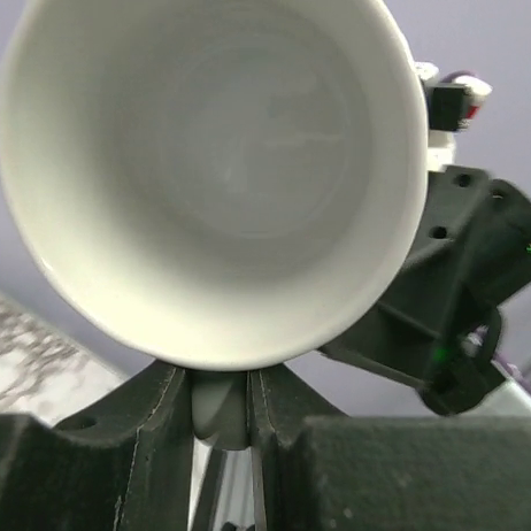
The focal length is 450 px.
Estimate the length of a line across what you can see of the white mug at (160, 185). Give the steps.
Real span ≈ 8.8 cm
Endpoints: (4, 185), (425, 185)
Span in pixels = 425 - 4 = 421 px
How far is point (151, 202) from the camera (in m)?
0.139
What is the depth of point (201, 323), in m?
0.116
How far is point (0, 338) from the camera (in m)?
0.653
